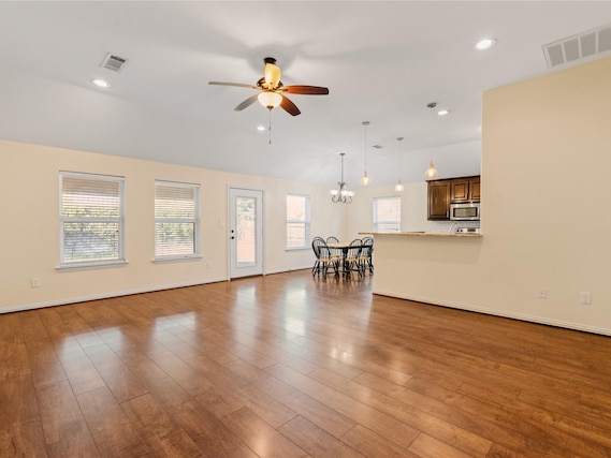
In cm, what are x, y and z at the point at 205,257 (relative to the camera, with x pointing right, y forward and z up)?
(-202, 613, -59)

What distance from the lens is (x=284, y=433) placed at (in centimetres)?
170

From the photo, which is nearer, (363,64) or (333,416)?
(333,416)

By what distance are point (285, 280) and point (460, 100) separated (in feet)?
14.8

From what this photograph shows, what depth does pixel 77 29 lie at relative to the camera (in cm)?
258

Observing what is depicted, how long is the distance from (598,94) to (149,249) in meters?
6.51

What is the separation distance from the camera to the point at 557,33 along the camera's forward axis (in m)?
2.64

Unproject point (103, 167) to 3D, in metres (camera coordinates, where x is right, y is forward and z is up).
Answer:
(-3.24, 4.88, 0.98)

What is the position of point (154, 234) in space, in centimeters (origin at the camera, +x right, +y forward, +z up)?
(-271, 544, -10)

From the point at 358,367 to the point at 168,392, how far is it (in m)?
1.43

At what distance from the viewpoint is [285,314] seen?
13.0ft

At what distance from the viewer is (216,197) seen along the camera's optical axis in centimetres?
626

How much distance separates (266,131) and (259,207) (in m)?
2.12

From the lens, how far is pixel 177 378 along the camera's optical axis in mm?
2340

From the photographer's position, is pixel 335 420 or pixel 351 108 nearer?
pixel 335 420

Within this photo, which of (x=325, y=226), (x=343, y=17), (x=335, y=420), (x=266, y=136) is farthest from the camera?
(x=325, y=226)

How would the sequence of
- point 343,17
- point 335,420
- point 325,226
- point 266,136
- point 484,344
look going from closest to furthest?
point 335,420 → point 343,17 → point 484,344 → point 266,136 → point 325,226

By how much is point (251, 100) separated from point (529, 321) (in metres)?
4.03

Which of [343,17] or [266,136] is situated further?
[266,136]

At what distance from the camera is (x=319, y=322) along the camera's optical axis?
11.9 ft

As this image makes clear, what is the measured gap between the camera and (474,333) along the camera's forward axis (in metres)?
3.22

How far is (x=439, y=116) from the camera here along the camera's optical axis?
15.1 ft

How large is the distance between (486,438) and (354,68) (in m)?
3.26
